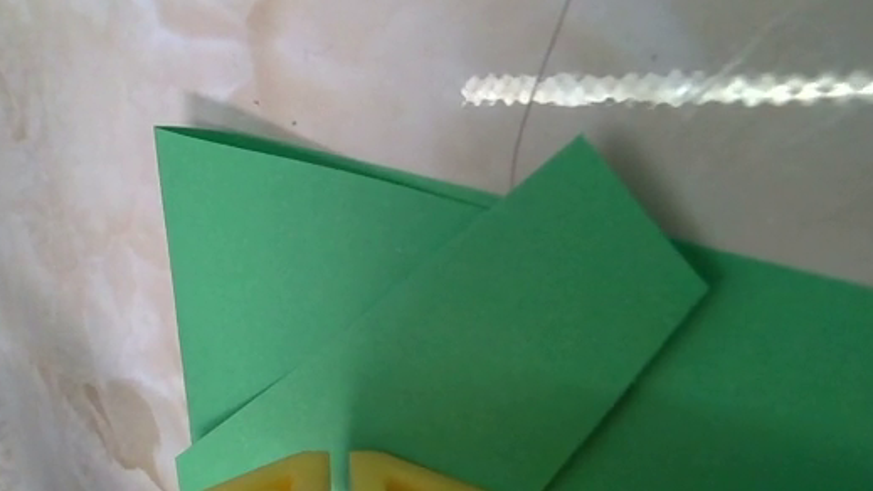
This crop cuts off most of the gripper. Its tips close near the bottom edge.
the green paper located at <523, 330> L-R distance from jaws: Right 1.8 cm
vertical aim offset for the green paper located at <523, 330>, gripper frame: Up 3.4 cm
the green paper located at <523, 330> observed depth: 6.7 cm
